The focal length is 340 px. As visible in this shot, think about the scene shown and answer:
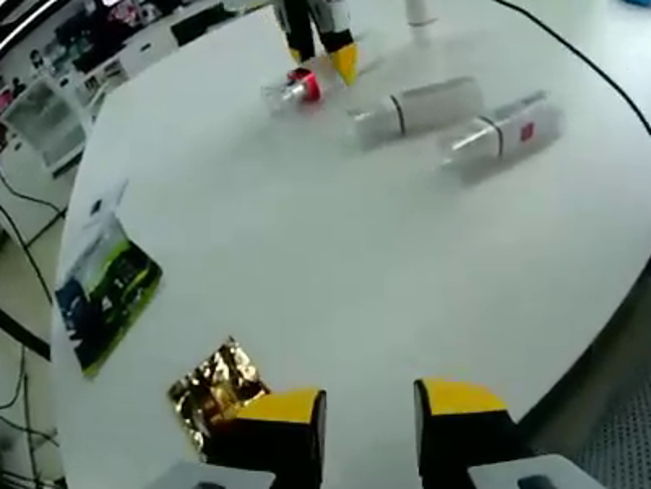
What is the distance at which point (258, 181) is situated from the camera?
0.292 meters

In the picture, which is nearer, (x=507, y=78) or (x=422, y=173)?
(x=422, y=173)

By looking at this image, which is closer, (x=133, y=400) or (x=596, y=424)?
(x=596, y=424)

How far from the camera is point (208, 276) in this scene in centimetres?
24.0

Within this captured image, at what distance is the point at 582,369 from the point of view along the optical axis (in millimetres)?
130

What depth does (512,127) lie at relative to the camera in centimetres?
21.1

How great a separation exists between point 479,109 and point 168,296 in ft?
0.995

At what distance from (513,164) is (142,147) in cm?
46.7

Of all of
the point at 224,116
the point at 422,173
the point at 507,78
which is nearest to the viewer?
the point at 422,173

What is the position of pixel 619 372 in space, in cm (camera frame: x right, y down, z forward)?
(14.7, 7.0, 12.0)

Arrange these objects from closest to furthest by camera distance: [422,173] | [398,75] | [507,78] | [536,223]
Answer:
1. [536,223]
2. [422,173]
3. [507,78]
4. [398,75]

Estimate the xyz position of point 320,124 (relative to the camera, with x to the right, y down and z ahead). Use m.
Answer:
(-0.007, -0.117, 0.323)

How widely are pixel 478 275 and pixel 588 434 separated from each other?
0.110m

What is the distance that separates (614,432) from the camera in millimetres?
103

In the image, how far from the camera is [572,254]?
0.168 m

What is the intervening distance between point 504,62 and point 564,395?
0.365 m

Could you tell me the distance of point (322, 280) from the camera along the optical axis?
0.211 meters

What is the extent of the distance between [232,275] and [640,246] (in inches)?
10.89

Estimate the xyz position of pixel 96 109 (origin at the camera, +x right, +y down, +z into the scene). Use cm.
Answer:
(-126.7, -68.6, 145.4)

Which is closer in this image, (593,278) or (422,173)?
(593,278)

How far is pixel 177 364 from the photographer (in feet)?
0.662

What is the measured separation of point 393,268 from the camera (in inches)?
7.91

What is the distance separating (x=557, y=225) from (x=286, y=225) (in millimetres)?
187
